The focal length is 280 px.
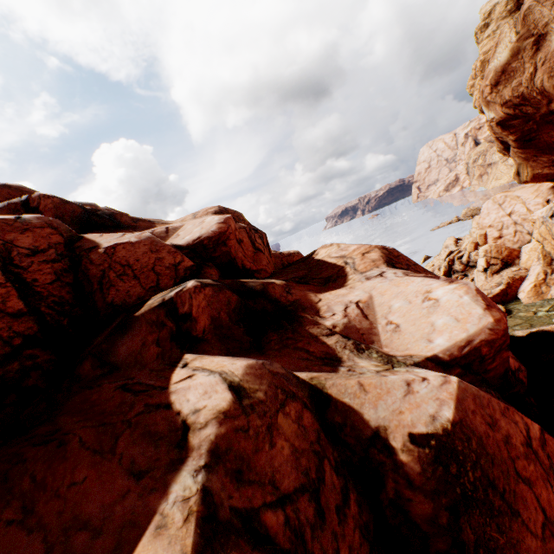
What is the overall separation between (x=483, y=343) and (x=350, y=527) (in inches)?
332

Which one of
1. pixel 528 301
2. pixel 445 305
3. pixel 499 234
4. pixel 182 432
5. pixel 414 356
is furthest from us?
pixel 499 234

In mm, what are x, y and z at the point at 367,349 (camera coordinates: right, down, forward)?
(3625, 2897, 11102)

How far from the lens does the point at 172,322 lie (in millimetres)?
10914

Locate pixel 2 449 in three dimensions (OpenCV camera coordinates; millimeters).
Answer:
(-6248, 3926, 6297)

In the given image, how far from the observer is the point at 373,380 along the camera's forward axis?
27.8 ft

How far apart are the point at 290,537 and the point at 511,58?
32.1m

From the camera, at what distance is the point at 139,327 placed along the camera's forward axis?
10680mm

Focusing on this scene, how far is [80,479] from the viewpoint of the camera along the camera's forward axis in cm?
530

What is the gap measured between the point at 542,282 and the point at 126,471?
128 feet

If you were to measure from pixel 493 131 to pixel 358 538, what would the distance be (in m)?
33.5

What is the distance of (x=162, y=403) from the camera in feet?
22.6

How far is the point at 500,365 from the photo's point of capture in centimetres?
1133

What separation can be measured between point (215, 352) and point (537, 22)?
96.6 ft

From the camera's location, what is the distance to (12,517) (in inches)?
189

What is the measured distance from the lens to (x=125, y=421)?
647cm

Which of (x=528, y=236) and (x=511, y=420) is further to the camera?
(x=528, y=236)

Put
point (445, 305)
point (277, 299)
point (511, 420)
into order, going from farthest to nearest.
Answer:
point (277, 299) > point (445, 305) > point (511, 420)

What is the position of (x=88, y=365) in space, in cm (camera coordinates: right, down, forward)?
(-661, 312, 973)

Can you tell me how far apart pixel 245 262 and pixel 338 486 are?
1553cm

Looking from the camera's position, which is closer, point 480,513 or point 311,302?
point 480,513

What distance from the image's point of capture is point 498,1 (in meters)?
55.7

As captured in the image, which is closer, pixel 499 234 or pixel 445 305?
pixel 445 305
